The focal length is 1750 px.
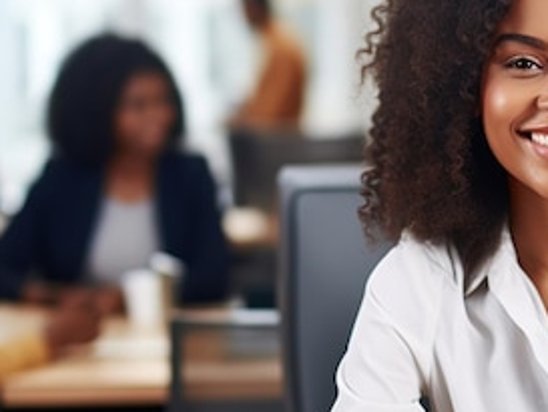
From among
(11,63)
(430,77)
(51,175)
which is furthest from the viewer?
(11,63)

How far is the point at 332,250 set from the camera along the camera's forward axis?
2.05 m

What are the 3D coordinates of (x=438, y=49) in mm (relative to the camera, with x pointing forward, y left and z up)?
(1640, -155, 148)

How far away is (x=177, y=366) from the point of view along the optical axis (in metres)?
2.67

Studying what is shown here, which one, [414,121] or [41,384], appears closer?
[414,121]

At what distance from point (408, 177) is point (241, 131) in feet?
11.9

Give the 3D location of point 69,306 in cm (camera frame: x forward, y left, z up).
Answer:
(322, 37, -18)

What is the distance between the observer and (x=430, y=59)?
164 cm

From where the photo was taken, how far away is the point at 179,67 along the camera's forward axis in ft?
24.4

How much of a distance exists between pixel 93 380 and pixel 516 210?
1339 millimetres

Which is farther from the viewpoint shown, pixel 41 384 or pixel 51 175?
pixel 51 175

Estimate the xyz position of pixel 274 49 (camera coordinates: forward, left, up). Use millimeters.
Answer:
(7327, 0, 655)

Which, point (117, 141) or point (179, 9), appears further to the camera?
point (179, 9)

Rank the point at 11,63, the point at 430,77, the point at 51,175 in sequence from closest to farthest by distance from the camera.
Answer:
the point at 430,77
the point at 51,175
the point at 11,63

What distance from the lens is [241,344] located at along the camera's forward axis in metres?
2.59

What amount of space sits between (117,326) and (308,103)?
4.31 m

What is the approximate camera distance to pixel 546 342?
5.52ft

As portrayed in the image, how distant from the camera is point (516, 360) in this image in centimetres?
169

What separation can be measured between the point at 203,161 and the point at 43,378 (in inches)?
45.1

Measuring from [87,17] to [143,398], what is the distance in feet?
14.9

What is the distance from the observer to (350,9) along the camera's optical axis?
7.55 meters

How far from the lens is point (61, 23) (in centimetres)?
728

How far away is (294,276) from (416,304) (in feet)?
1.26
